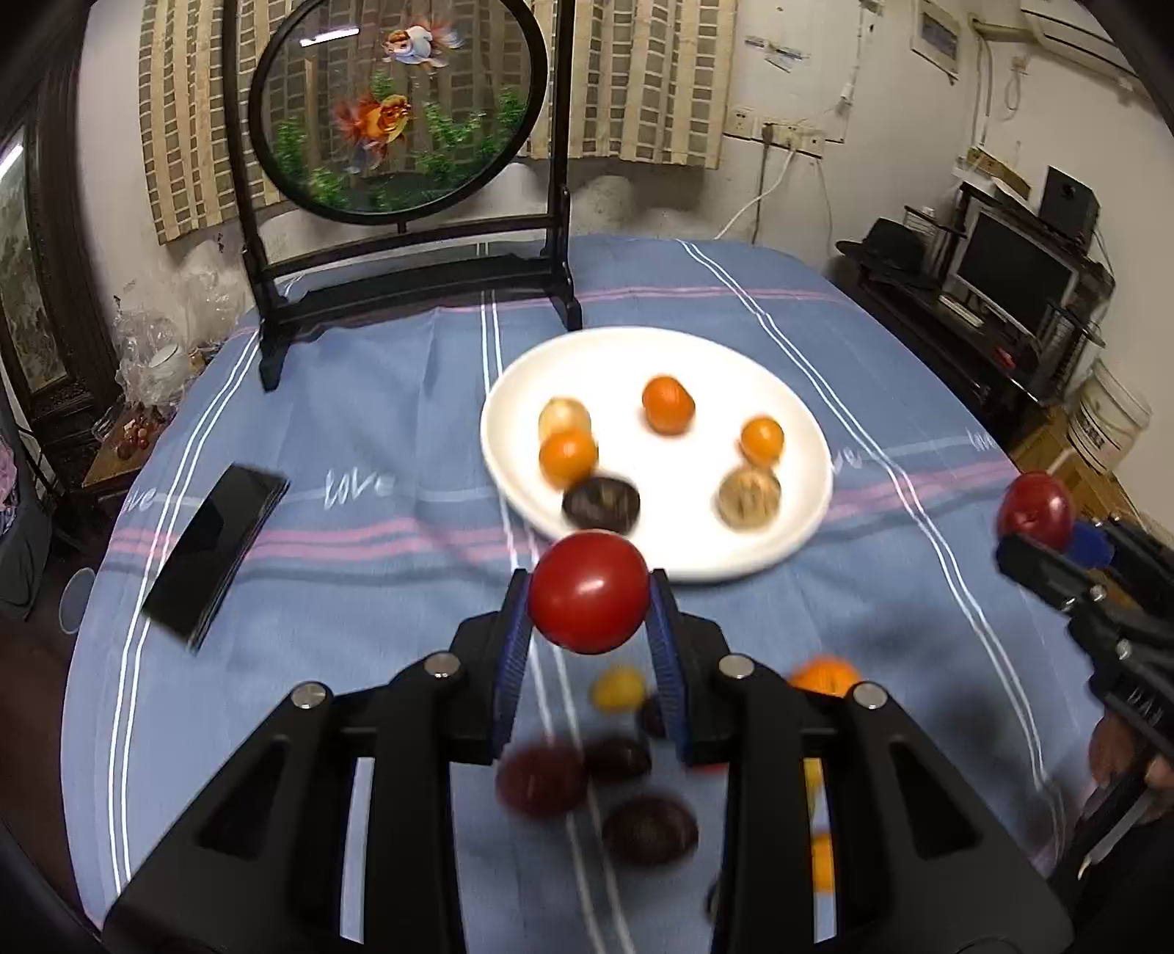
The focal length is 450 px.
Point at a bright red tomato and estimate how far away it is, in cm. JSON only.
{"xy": [589, 592], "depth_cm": 10.4}
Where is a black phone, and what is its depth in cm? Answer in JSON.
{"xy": [212, 547], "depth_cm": 24.0}
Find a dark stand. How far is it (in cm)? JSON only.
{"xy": [557, 235], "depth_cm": 45.1}
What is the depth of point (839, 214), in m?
1.087
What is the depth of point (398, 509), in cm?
27.3
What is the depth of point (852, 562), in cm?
27.0
